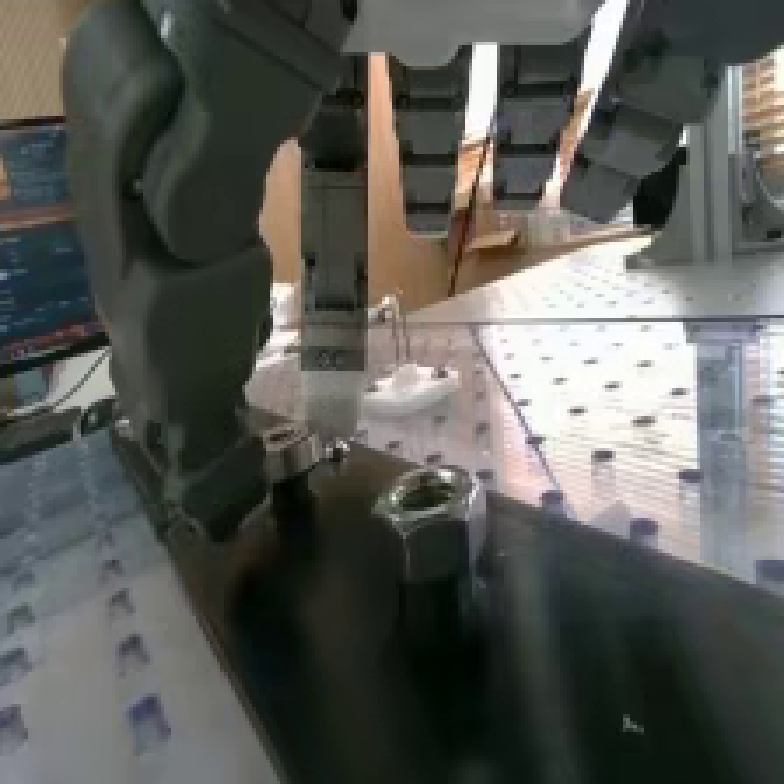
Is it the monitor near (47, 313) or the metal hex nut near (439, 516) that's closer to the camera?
the metal hex nut
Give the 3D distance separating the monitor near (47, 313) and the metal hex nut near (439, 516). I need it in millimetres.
approx. 1001 millimetres
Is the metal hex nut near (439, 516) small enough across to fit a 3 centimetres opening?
yes
